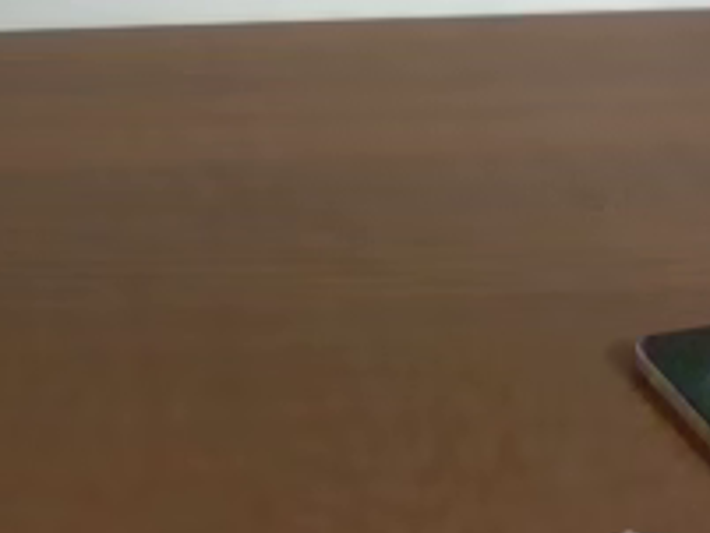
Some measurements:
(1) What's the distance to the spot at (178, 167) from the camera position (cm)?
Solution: 48.7 centimeters
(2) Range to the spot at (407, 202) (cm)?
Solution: 48.2 centimeters
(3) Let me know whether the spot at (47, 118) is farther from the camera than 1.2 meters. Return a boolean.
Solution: false
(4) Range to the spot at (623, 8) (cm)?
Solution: 66.5 centimeters
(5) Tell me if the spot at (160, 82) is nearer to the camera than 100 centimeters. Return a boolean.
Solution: true
